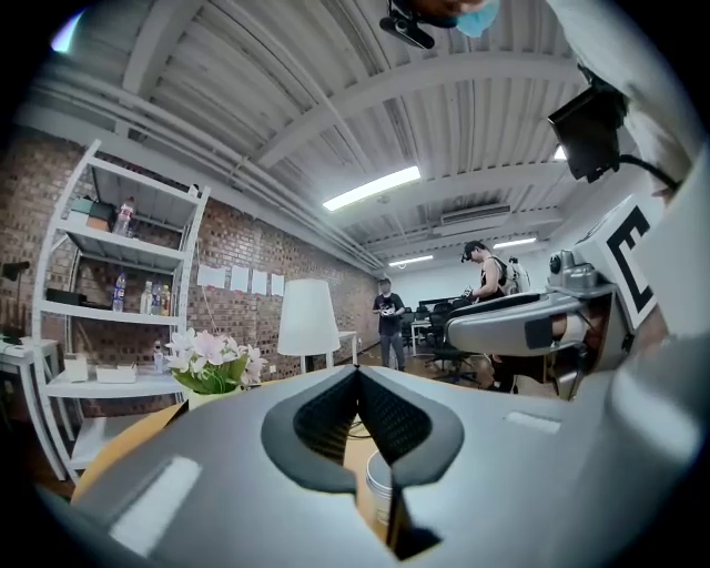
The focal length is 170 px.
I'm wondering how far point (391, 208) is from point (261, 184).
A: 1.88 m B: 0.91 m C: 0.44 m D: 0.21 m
A
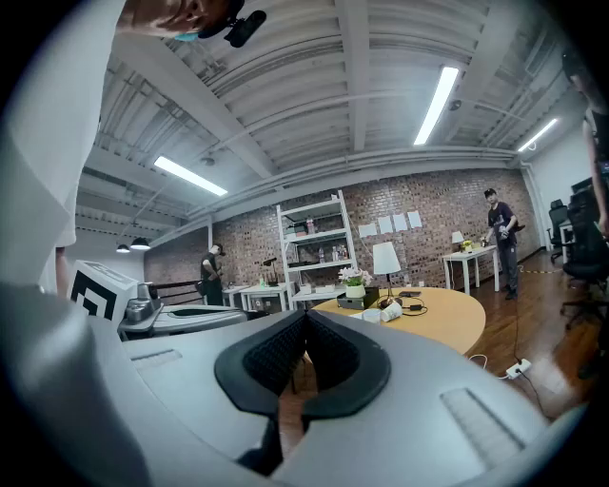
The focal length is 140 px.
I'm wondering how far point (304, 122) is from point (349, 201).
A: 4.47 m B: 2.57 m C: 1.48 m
C
